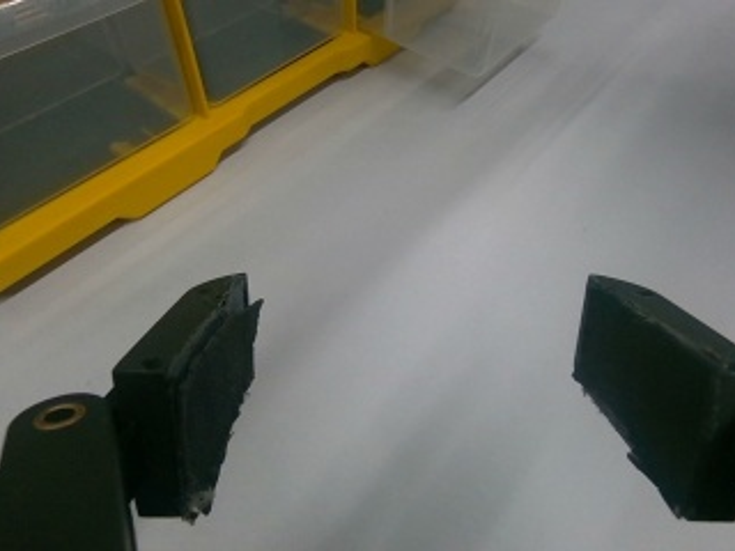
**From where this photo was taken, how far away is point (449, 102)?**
approximately 324 millimetres

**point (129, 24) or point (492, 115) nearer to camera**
point (129, 24)

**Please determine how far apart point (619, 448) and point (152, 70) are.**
approximately 258 millimetres

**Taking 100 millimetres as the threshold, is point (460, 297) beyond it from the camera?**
yes

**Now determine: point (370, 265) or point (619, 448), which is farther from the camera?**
point (370, 265)

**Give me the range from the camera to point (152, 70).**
approximately 232 millimetres

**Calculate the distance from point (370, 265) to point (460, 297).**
approximately 45 millimetres

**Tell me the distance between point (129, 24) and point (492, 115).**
approximately 208 millimetres

